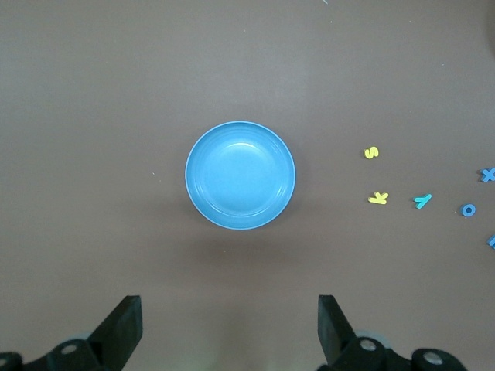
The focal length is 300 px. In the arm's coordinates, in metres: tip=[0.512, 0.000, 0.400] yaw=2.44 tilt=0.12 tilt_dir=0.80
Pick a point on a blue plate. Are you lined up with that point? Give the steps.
Blue plate: pixel (240, 166)
Where the gripper would land: (246, 177)
Gap right in the image ~ -0.010 m
Gap up in the image ~ 0.020 m
Image right, in the arm's axes = (cos(yaw), sin(yaw)) = (cos(2.44), sin(2.44)) = (-0.764, 0.645)
Image up, in the arm's axes = (-sin(yaw), cos(yaw)) = (-0.645, -0.764)
Move = gap right * image right + gap up * image up = -0.010 * (-0.764, 0.645) + 0.020 * (-0.645, -0.764) = (-0.005, -0.022) m
Target = tip + move = (0.512, 0.000) + (-0.005, -0.022) = (0.507, -0.022) m
Distance to move = sqrt((-0.005)**2 + (-0.022)**2) = 0.023 m
Lined up (within 0.02 m)? 0.023 >= 0.02, so no
